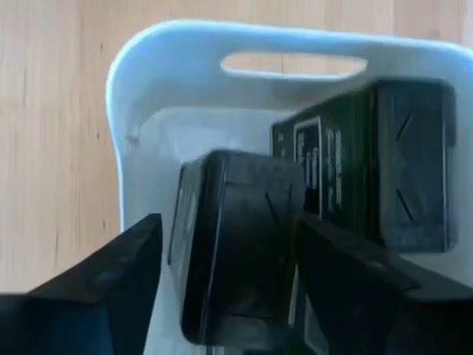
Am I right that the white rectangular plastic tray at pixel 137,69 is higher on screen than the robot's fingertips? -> Yes.
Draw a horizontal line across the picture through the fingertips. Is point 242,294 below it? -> Yes.
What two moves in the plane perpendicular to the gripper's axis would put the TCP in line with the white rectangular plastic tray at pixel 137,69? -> To line the gripper up with the white rectangular plastic tray at pixel 137,69 in its own frame, it should move 1.2 inches to the left and 2.0 inches up.
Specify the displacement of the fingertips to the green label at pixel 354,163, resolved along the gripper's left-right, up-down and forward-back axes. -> 1.8 inches to the right, 0.8 inches up and 0.4 inches forward, relative to the hand.
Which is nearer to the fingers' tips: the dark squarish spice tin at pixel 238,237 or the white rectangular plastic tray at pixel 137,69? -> The dark squarish spice tin, it's closer.
